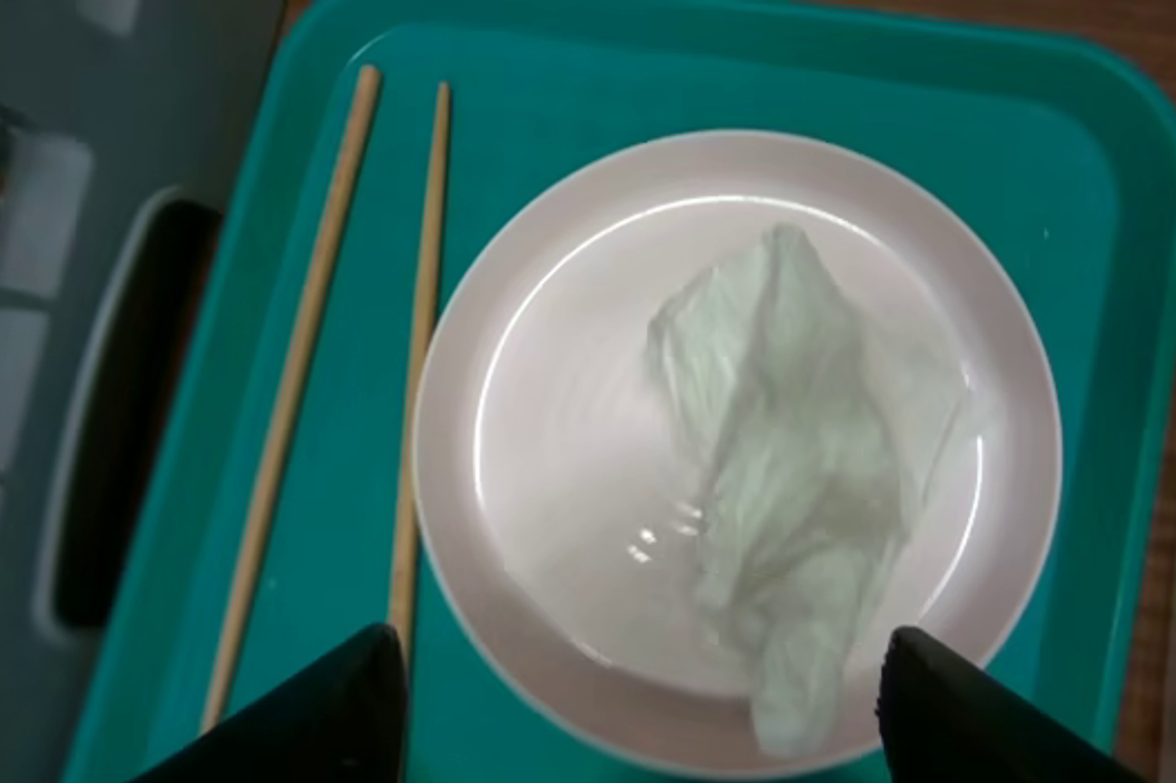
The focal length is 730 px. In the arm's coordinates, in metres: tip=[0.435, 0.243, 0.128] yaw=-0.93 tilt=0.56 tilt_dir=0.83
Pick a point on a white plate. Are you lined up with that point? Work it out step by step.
White plate: pixel (554, 476)
Spot straight below the gripper: (690, 565)
Error right in the image ≈ -0.042 m
Error up in the image ≈ 0.026 m
Image right, in the arm's axes = (cos(yaw), sin(yaw)) = (cos(-0.93), sin(-0.93)) = (0.598, -0.802)
Image up, in the arm's axes = (-sin(yaw), cos(yaw)) = (0.802, 0.598)
Move = error right × image right + error up × image up = -0.042 × (0.598, -0.802) + 0.026 × (0.802, 0.598) = (-0.004, 0.049) m
Target = tip + move = (0.435, 0.243) + (-0.004, 0.049) = (0.431, 0.292) m
Distance to move = √((-0.004)² + 0.049²) = 0.049 m
Lined up (within 0.02 m)? 0.049 ≥ 0.02, so no
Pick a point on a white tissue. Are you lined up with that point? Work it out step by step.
White tissue: pixel (759, 333)
Spot straight below the gripper: (690, 565)
Error right in the image ≈ 0.022 m
Error up in the image ≈ 0.070 m
Image right, in the arm's axes = (cos(yaw), sin(yaw)) = (cos(-0.93), sin(-0.93)) = (0.598, -0.802)
Image up, in the arm's axes = (-sin(yaw), cos(yaw)) = (0.802, 0.598)
Move = error right × image right + error up × image up = 0.022 × (0.598, -0.802) + 0.070 × (0.802, 0.598) = (0.069, 0.024) m
Target = tip + move = (0.435, 0.243) + (0.069, 0.024) = (0.504, 0.267) m
Distance to move = √(0.069² + 0.024²) = 0.073 m
Lined up (within 0.02 m)? 0.073 ≥ 0.02, so no
